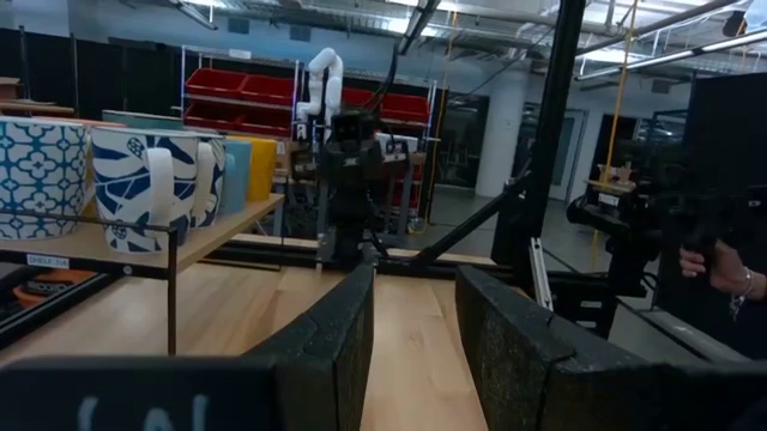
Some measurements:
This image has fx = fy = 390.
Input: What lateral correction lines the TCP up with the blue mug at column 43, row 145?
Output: Left by 12 in
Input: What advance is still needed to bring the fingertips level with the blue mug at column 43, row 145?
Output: 9 in
